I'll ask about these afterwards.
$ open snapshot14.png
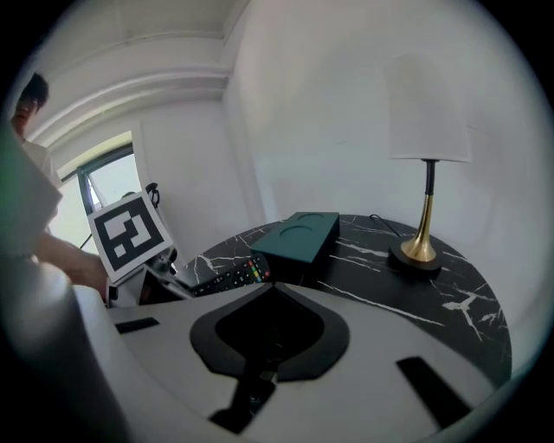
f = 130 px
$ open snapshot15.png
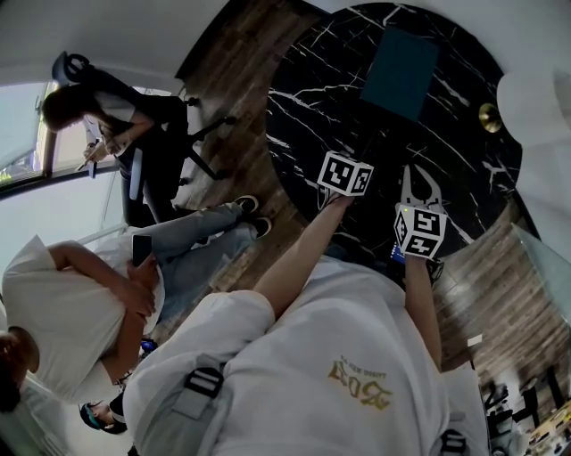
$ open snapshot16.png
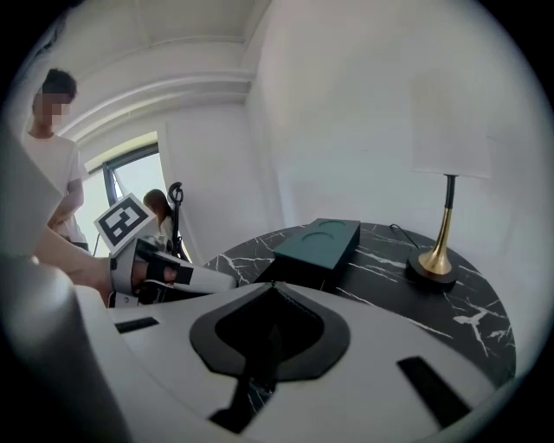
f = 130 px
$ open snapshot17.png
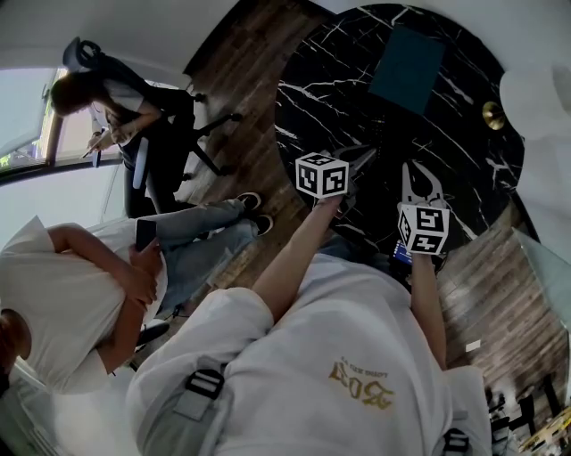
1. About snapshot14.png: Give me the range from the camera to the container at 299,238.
0.284 meters
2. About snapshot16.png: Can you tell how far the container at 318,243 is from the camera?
0.297 meters
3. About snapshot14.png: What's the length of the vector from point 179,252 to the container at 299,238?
1.547 meters
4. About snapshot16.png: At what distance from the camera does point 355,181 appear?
0.506 meters
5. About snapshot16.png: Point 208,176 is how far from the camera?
1.288 meters
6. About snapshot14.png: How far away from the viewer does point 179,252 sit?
1.253 meters
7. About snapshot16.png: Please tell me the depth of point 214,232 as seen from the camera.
1.434 meters
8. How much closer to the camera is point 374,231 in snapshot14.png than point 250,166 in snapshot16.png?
1.113 meters
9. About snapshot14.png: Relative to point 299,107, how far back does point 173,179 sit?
0.586 meters
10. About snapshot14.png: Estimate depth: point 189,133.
1.071 meters
